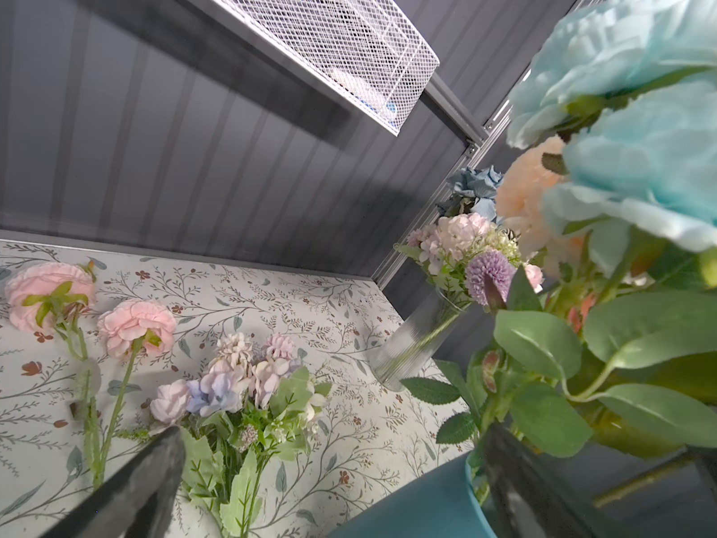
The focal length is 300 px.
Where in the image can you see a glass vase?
[413,344]

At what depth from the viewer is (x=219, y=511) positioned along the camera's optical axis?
25.6 centimetres

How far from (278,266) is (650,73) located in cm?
61.9

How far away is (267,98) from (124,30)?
0.606 ft

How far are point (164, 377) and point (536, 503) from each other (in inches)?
15.63

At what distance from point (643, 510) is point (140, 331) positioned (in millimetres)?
845

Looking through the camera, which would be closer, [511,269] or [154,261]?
[511,269]

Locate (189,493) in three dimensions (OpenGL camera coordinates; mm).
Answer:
(-159, -196, -269)

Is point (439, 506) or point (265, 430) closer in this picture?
point (439, 506)

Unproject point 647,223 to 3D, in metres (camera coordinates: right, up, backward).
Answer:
(0.086, 0.013, -0.099)

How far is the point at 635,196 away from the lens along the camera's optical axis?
109mm

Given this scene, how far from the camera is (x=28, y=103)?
0.314 metres

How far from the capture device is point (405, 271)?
92.7 centimetres

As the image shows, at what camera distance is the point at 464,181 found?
19.43 inches

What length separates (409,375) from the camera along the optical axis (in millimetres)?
575

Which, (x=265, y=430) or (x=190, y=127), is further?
(x=190, y=127)

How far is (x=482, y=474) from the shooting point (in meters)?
0.216

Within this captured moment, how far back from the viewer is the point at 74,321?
1.014 ft
